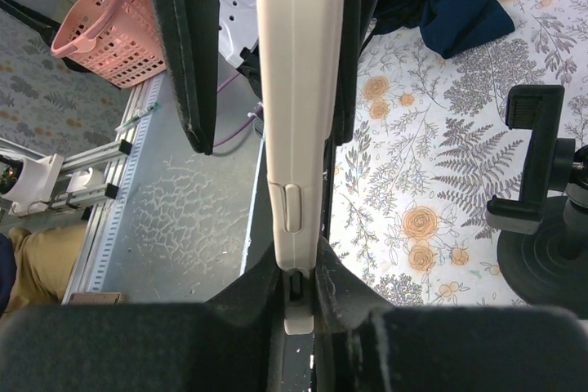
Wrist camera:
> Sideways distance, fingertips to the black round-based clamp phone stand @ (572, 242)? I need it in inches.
Something like 8.9 inches to the right.
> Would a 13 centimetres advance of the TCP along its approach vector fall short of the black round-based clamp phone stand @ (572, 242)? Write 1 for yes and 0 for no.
0
